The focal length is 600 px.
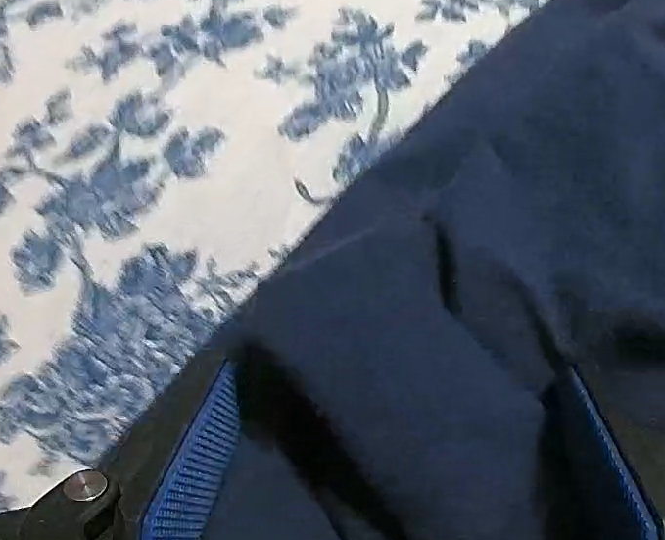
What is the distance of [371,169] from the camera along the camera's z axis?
14.5cm

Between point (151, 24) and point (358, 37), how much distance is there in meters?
0.074

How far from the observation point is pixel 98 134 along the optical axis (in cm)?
17.1

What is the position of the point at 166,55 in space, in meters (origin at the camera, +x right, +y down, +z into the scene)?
(-0.056, -0.069, 0.186)

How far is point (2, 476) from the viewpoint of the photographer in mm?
125

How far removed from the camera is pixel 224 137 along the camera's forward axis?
0.170m

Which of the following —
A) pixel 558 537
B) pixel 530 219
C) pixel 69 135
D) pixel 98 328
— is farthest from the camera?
pixel 69 135

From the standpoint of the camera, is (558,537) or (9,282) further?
(9,282)

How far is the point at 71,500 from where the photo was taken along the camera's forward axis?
7.5 centimetres

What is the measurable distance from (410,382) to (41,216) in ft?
0.378

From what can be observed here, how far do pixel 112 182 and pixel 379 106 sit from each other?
0.268 ft

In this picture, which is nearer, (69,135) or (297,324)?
(297,324)

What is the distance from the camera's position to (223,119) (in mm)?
173

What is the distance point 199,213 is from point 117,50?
3.04 inches

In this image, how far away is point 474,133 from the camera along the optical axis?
0.447 ft

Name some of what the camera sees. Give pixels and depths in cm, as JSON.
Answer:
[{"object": "garment", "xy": [659, 248], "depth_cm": 11.2}]

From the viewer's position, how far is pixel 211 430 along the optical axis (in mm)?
100

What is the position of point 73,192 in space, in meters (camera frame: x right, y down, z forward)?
(-0.075, -0.021, 0.162)
